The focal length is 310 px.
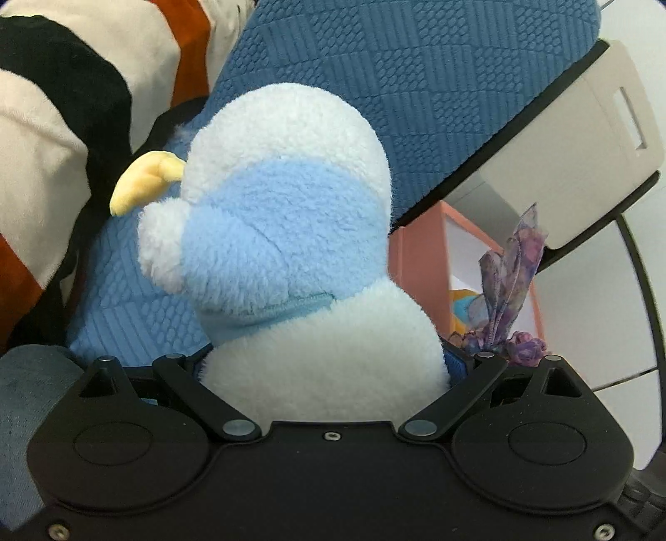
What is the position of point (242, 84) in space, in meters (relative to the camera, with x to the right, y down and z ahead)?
(-0.136, -0.269, 0.376)

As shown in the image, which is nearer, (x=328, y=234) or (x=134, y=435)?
(x=134, y=435)

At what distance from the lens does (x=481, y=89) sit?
316mm

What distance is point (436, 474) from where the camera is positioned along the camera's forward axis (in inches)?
1.84

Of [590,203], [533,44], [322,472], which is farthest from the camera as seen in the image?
[590,203]

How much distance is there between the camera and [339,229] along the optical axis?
9.4 centimetres

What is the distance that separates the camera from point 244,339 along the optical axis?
0.094 metres

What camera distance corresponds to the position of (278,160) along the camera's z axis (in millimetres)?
89

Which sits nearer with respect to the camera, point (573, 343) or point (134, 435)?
point (134, 435)

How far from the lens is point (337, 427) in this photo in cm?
6.6

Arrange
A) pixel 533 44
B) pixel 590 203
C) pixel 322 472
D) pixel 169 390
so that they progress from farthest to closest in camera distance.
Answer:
pixel 590 203
pixel 533 44
pixel 169 390
pixel 322 472

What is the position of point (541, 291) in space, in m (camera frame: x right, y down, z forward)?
(0.511, 0.048, 0.661)

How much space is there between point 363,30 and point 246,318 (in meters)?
0.381

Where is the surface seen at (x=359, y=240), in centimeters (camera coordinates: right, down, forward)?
(0.7, -1.0, 9.7)

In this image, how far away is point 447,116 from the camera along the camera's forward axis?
1.170 ft

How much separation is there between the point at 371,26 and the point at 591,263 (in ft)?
2.218

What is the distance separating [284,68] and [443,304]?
377mm

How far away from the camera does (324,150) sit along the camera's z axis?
91 millimetres

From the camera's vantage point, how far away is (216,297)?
0.088 m

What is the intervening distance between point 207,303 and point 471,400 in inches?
3.14

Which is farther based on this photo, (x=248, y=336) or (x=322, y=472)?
(x=248, y=336)

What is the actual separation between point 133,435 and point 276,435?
33mm

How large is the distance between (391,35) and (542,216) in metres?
0.445
